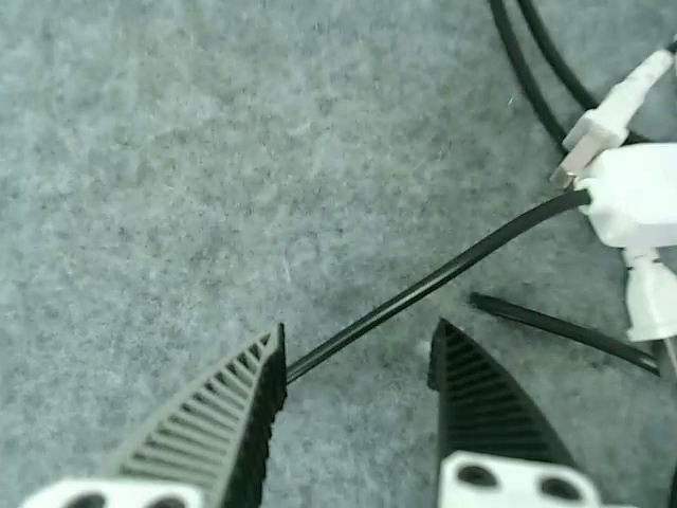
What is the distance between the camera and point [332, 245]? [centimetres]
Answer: Depth: 16.5 centimetres.
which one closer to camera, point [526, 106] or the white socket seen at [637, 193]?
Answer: The white socket seen at [637, 193] is nearer the lens.
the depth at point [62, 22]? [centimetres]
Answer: About 17.3 centimetres from the camera.
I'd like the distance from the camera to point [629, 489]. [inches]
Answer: That's 6.2 inches.
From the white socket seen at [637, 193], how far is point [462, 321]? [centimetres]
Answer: They're about 6.6 centimetres apart.
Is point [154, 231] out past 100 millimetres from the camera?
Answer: yes
